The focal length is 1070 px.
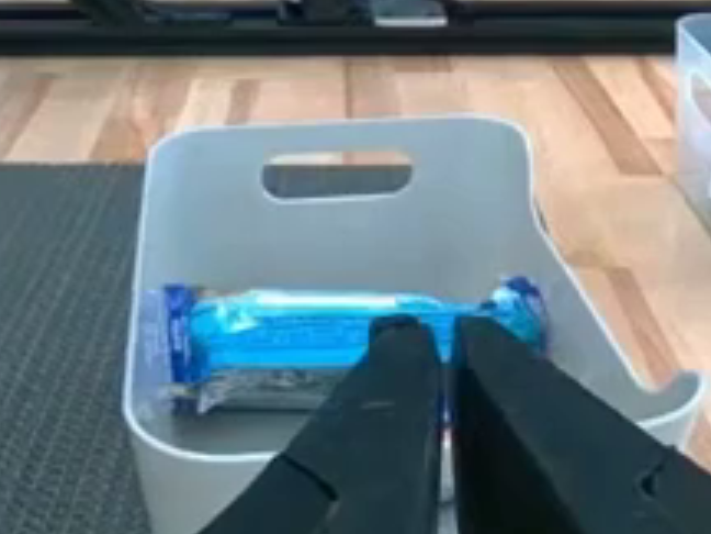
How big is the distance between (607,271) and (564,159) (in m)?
0.124

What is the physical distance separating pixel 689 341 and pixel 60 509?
0.243 metres

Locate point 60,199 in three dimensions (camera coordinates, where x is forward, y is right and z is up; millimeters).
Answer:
(535, -146, 34)

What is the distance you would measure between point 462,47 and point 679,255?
1.010 feet

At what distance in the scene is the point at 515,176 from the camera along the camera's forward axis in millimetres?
408

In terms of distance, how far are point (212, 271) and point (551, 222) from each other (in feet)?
0.590

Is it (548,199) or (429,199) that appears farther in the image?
(548,199)

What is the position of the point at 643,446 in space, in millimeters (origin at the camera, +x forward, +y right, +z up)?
(78, 21, -13)

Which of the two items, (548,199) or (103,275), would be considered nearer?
(103,275)

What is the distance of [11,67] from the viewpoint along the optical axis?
0.719 meters

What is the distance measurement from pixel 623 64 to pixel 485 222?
35.1 centimetres

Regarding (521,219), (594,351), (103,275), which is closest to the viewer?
(594,351)

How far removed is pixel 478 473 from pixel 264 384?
0.913 feet

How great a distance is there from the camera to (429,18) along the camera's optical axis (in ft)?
2.523

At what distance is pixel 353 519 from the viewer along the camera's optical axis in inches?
2.64

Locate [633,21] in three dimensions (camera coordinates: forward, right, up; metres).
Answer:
(0.756, 0.199, 0.175)

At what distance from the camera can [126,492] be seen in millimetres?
343

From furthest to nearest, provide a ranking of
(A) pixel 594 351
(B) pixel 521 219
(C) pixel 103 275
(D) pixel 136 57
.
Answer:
(D) pixel 136 57 → (C) pixel 103 275 → (B) pixel 521 219 → (A) pixel 594 351

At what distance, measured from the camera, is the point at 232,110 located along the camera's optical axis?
25.47 inches

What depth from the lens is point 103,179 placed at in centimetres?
55.6

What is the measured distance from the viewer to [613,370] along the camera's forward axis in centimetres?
32.4

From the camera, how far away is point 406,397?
0.282 feet
